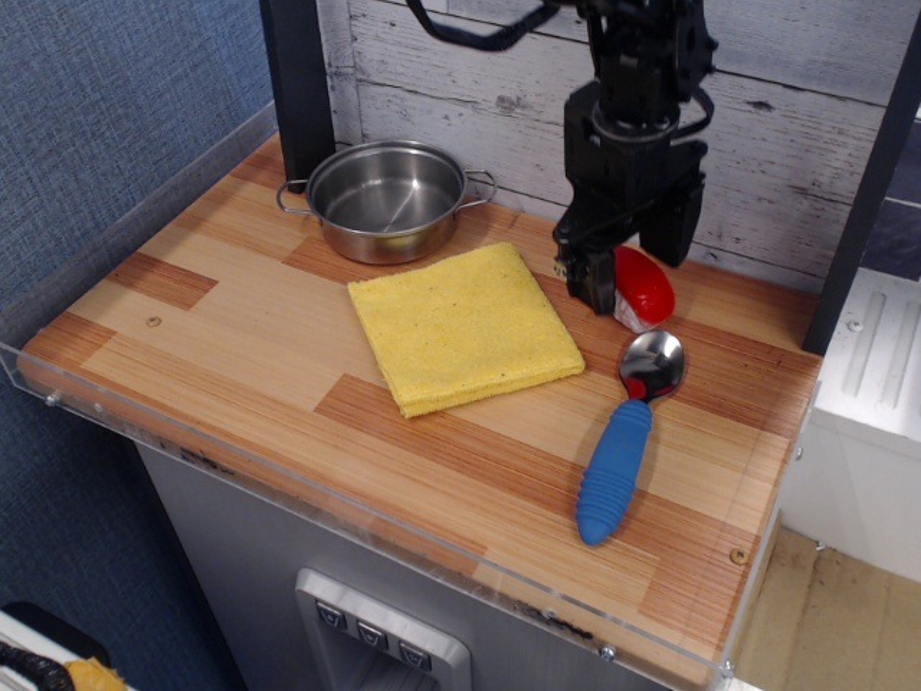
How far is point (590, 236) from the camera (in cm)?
43.6
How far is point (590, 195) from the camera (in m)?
0.440
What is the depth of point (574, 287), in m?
0.476
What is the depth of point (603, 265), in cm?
43.7
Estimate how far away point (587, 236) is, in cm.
43.6
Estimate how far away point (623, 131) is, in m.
0.398
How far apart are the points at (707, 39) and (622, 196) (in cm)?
8.1
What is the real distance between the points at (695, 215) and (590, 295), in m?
0.075
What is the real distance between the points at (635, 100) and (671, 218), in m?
0.099
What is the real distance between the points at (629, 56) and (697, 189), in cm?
10.5
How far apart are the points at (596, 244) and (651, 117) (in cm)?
7.1
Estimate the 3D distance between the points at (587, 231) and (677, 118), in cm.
6.5
